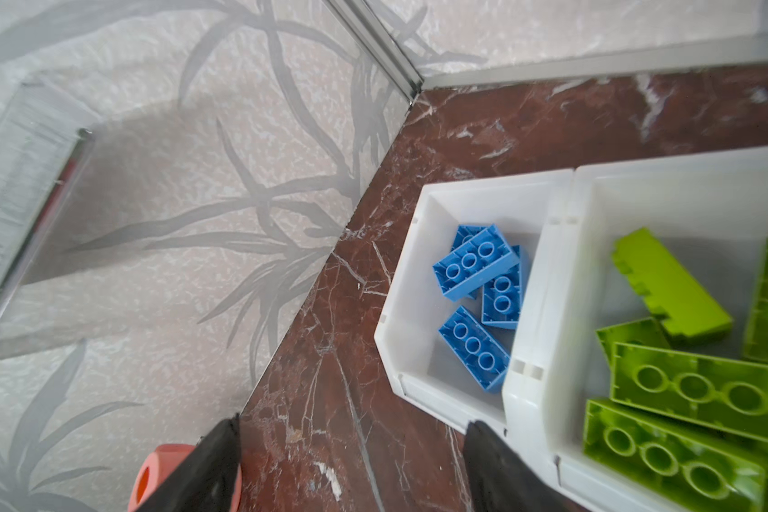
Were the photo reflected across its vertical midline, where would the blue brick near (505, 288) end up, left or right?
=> left
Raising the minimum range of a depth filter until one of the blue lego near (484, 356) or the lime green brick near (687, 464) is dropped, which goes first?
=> the lime green brick
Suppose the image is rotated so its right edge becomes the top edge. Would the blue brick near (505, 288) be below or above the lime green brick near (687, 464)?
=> below
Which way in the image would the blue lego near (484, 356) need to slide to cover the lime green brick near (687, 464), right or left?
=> right
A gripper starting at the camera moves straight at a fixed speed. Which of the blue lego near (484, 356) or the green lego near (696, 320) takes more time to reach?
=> the blue lego
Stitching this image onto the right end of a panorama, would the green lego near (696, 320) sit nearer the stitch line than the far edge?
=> no
